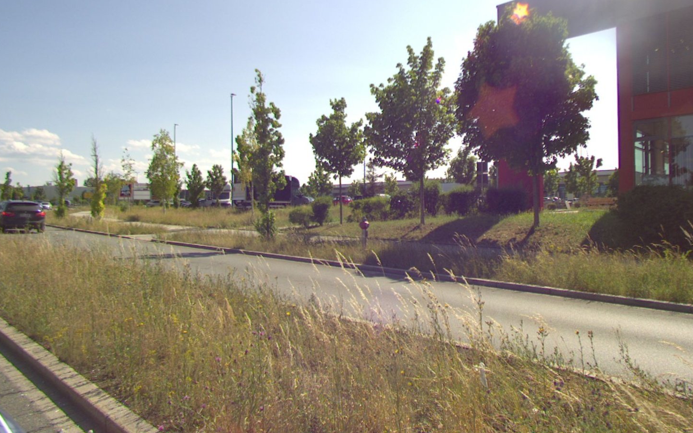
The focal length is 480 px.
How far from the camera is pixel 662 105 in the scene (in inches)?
779

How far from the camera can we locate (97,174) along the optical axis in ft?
98.4

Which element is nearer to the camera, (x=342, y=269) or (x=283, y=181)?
(x=342, y=269)

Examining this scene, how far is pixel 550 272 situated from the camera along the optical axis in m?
9.08

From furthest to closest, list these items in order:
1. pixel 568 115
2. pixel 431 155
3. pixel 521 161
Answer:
1. pixel 431 155
2. pixel 521 161
3. pixel 568 115

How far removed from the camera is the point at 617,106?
21.2 metres

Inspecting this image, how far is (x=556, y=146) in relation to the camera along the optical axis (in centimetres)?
1543

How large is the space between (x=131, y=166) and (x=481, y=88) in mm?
44800

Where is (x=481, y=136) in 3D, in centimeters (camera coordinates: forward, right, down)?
(1619, 469, -271)

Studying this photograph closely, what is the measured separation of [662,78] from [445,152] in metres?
9.98

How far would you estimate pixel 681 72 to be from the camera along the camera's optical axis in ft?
62.7

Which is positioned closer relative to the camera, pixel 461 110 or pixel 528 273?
pixel 528 273

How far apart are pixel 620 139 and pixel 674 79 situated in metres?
3.23

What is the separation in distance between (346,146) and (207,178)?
26210 millimetres

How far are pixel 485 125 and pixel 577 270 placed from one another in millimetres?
9055

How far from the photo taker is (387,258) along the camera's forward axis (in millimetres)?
11869

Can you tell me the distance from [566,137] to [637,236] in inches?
145

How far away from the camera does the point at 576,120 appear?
16.2m

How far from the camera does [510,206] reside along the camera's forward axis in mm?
23213

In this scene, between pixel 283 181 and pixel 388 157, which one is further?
pixel 388 157

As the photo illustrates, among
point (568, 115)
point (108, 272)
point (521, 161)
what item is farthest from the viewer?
point (521, 161)

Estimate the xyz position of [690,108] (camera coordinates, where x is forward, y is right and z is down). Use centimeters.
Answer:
(1890, 1452, -440)

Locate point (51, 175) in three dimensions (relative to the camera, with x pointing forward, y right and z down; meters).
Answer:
(37.90, -22.20, -3.09)
